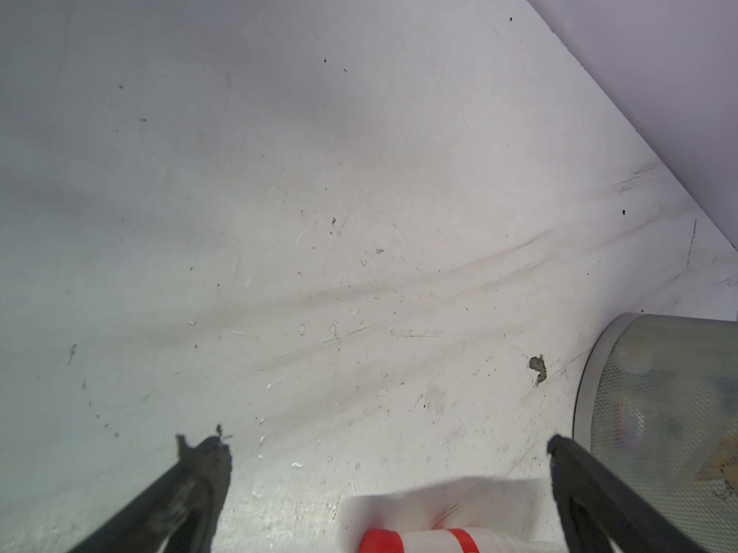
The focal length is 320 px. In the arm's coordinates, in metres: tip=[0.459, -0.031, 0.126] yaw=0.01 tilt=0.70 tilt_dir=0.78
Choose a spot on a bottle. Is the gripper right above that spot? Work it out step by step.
Bottle: pixel (482, 546)
Spot straight below the gripper: (299, 367)
Error right in the picture ~ 0.116 m
Error up in the picture ~ -0.126 m
Picture right, in the arm's axes = (cos(yaw), sin(yaw)) = (cos(0.01), sin(0.01)) = (1.000, 0.010)
Picture up, in the arm's axes = (-sin(yaw), cos(yaw)) = (-0.010, 1.000)
Move = error right * picture right + error up * picture up = 0.116 * (1.000, 0.010) + (-0.126) * (-0.010, 1.000) = (0.117, -0.125) m
New position = tip + move = (0.459, -0.031) + (0.117, -0.125) = (0.576, -0.156) m
Length of the move = sqrt(0.117**2 + (-0.125)**2) = 0.171 m
Lined up (within 0.02 m)? 0.171 >= 0.02, so no
